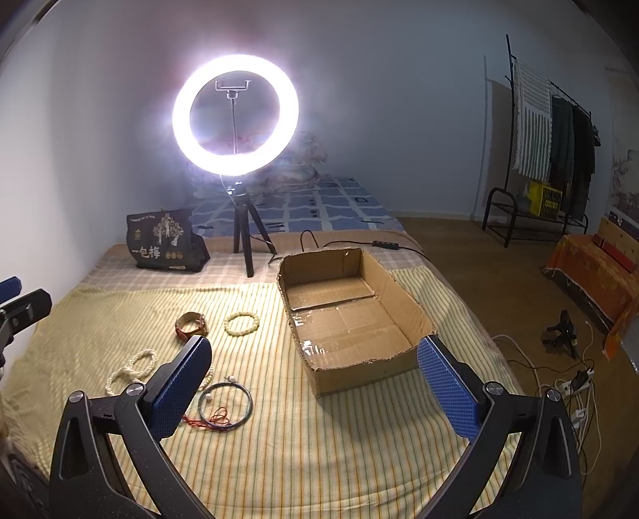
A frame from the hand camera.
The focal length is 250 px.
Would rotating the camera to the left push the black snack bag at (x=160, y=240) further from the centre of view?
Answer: no
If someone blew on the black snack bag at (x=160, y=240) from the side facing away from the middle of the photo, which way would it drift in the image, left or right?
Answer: right
